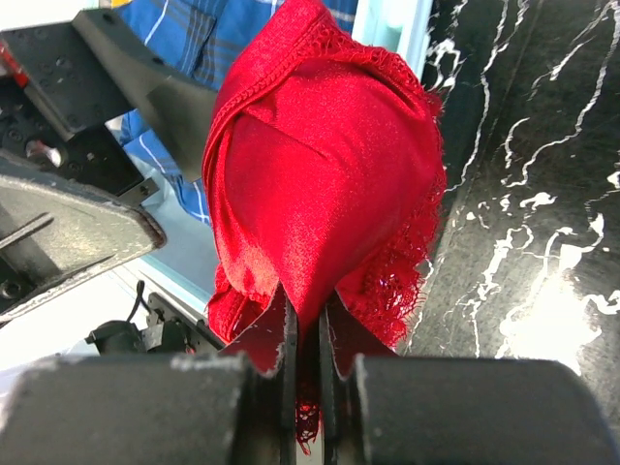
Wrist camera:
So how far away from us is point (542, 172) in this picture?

The distance from the camera to point (542, 172) is 29.4 cm.

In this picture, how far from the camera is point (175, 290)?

Along the camera's viewing axis, point (175, 290) is 40.9 cm out.

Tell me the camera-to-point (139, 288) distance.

Looking through the camera, point (139, 288) is about 68.4 cm away.

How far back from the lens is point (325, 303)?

In this image, the depth of point (325, 303) is roughly 10.7 cm.

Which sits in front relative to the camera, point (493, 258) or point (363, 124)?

From the camera's viewpoint, the closer of point (493, 258) and point (363, 124) is point (363, 124).

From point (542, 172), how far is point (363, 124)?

Taking depth into account, point (542, 172) and point (363, 124) are 24.0 cm apart.

